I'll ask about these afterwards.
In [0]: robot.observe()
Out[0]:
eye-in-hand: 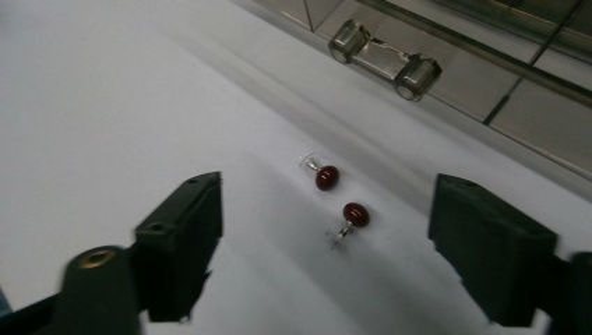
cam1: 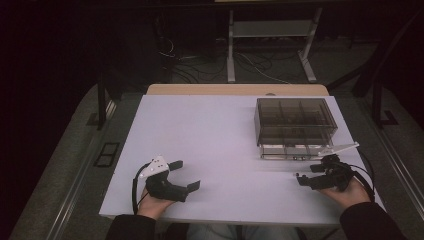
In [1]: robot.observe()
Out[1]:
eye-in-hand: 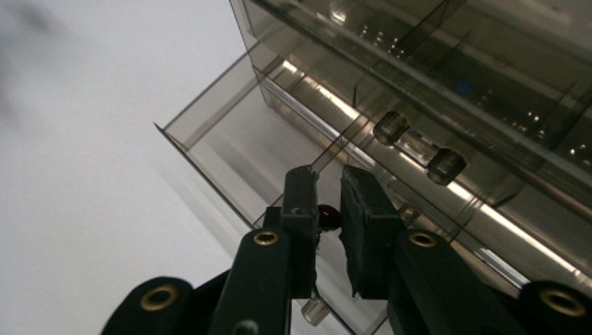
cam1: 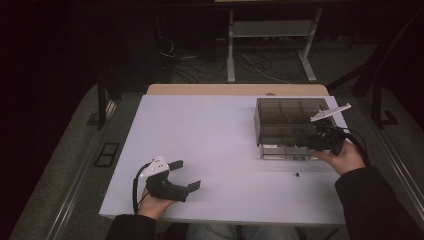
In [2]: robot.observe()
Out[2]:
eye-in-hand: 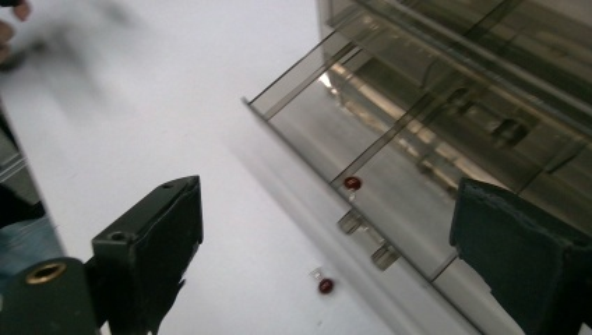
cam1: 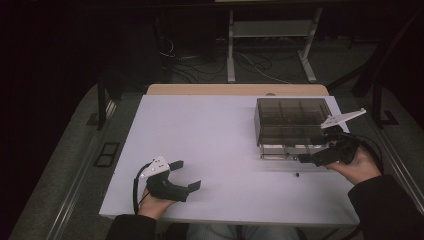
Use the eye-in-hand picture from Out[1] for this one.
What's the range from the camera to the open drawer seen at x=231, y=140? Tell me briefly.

The depth is 227 millimeters.

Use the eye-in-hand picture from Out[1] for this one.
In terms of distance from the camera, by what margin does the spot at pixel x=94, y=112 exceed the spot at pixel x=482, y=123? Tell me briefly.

My estimate is 162 millimeters.

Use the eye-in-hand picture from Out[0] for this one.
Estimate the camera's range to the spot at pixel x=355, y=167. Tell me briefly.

Depth: 133 millimeters.

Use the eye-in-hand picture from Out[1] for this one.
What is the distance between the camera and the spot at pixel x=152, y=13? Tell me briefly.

It's roughly 293 millimeters from the lens.

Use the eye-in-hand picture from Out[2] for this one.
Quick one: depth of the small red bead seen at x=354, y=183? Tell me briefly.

That's 178 millimeters.

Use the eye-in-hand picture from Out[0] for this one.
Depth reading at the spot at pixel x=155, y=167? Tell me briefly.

That's 155 millimeters.

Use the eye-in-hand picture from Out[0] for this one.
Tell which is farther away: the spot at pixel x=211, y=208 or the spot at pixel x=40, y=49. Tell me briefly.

I'd go with the spot at pixel x=40, y=49.

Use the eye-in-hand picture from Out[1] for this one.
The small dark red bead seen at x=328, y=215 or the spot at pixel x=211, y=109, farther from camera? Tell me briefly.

That would be the spot at pixel x=211, y=109.

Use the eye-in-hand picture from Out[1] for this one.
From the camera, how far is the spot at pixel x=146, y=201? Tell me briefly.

Around 218 millimeters.

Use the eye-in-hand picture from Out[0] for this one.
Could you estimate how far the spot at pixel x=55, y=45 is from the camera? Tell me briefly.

Looks like 204 millimeters.

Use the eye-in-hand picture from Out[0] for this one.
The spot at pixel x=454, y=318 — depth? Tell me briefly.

107 millimeters, roughly.

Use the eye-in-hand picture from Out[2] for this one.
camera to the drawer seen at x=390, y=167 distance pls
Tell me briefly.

I'd estimate 221 millimeters.

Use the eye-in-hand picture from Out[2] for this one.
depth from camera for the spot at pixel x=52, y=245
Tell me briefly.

Approximately 365 millimeters.

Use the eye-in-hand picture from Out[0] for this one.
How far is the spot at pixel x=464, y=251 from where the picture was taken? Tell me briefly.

Approximately 77 millimeters.

